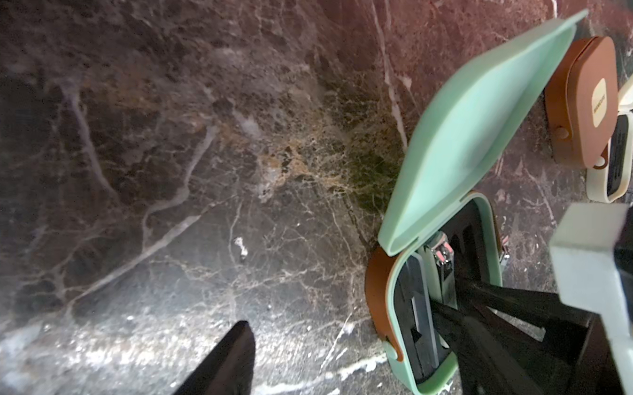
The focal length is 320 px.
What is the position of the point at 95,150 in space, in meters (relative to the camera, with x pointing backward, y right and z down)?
(-0.116, -0.074, -0.016)

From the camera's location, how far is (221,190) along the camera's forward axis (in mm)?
139

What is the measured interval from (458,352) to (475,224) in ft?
0.474

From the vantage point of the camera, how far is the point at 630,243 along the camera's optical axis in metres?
0.091

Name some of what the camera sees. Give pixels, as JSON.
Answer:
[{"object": "mint case", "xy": [461, 128]}]

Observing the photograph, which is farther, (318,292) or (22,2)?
(318,292)

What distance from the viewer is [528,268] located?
307mm

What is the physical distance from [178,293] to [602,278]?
156mm

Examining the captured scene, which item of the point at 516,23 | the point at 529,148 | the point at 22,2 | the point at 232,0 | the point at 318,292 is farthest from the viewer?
the point at 529,148

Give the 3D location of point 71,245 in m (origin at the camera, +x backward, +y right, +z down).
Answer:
(-0.119, -0.081, 0.014)

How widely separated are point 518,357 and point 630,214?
88 millimetres

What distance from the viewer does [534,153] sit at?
27.8cm

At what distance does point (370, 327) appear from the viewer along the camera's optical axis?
20.0 centimetres

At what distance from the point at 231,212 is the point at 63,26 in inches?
3.19

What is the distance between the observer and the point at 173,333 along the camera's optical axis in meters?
0.142

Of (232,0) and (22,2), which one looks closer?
(22,2)

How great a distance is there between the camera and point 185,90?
12.5 cm

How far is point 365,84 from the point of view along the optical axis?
0.541 ft
